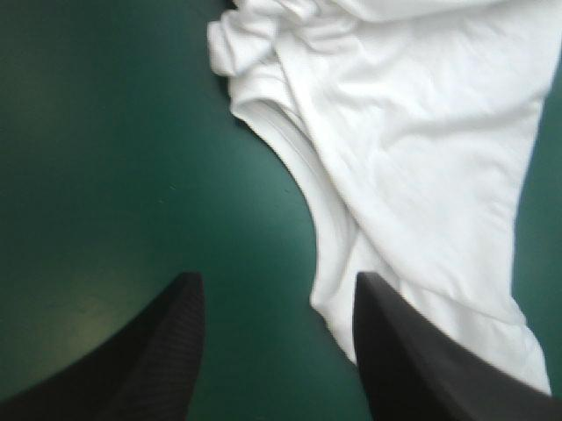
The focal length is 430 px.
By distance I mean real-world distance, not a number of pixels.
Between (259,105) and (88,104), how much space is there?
13.4 centimetres

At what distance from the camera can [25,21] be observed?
35.1 cm

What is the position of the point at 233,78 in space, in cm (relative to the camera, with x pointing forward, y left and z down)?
(34.0, 3.5, -8.7)

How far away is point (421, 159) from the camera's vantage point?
0.34 meters

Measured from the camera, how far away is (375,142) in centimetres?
33.5

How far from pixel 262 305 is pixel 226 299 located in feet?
0.09

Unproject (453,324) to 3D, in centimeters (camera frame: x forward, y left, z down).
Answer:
(31.9, -12.8, 9.9)

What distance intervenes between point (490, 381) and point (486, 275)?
28.3 centimetres

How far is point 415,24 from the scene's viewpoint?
347 mm

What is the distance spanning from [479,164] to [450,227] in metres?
0.05

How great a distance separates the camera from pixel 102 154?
1.105ft

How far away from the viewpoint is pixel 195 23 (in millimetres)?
350

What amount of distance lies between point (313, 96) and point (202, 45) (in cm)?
9.8

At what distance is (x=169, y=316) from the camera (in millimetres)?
91

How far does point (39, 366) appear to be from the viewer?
31.7 centimetres

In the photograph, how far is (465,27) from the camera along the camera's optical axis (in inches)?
13.62

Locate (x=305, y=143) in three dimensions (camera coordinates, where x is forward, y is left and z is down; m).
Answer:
(0.332, -0.021, -0.035)

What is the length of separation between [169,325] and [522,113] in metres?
0.34
